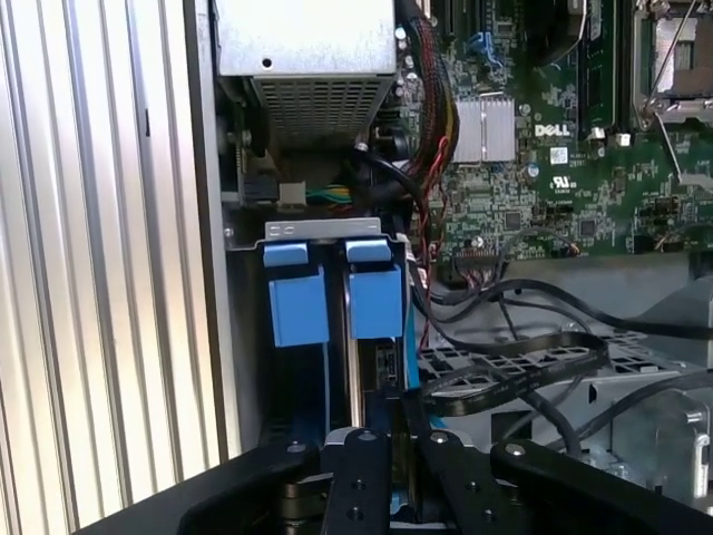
distance camera to the disk located at (374, 301) - 17.2 centimetres
distance camera to pixel (334, 245) - 17.6 centimetres
distance camera to pixel (619, 283) - 34.4 centimetres
distance camera to pixel (505, 434) - 24.0 centimetres
